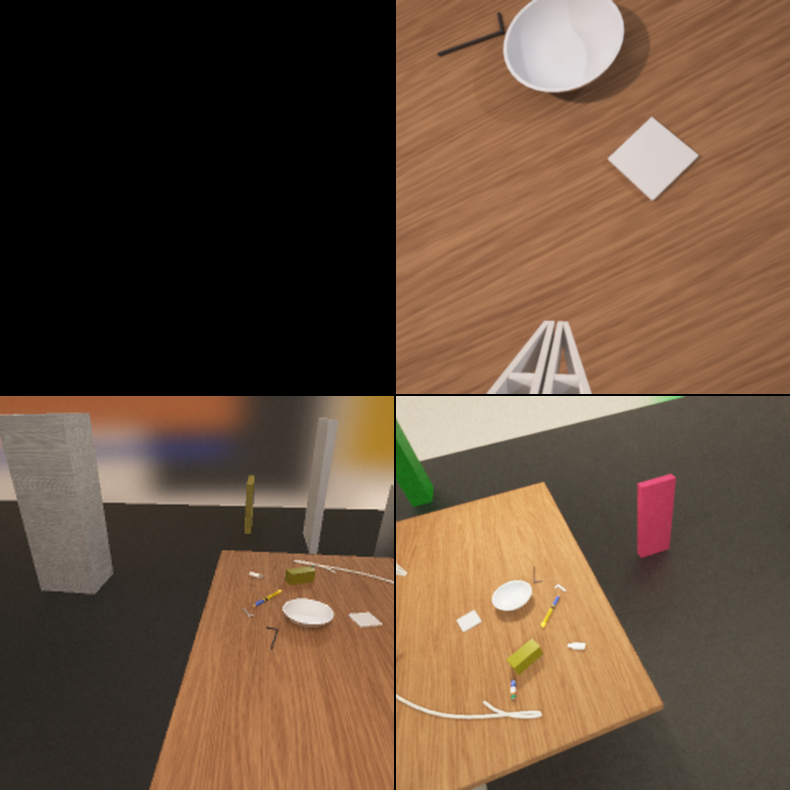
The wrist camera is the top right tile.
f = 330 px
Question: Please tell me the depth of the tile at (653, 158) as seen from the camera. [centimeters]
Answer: 26.7 centimeters

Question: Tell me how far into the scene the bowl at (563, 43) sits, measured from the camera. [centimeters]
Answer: 31.7 centimeters

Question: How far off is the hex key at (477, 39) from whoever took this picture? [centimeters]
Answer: 33.9 centimeters

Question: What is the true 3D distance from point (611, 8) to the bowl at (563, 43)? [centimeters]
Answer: 5.6 centimeters

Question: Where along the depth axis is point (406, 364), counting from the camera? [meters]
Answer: 0.264 meters

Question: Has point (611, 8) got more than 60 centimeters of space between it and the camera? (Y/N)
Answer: N

